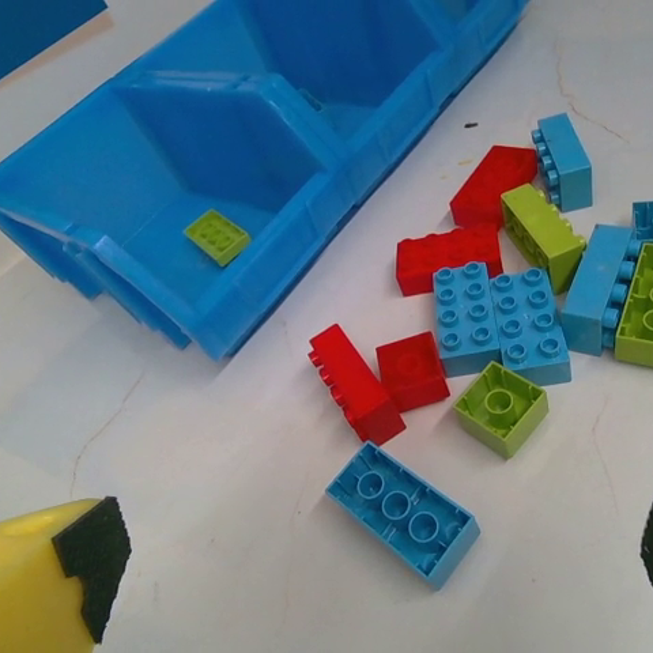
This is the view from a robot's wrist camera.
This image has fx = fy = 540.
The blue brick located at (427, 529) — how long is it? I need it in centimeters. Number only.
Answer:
6.5
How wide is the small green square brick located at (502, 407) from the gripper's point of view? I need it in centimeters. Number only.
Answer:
3.5
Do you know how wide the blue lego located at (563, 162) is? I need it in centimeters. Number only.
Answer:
2.8
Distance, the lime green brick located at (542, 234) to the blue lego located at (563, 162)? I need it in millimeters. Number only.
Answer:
64
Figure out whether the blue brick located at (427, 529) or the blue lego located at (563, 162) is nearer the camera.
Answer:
blue brick
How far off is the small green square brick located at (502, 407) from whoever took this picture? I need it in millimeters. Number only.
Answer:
259
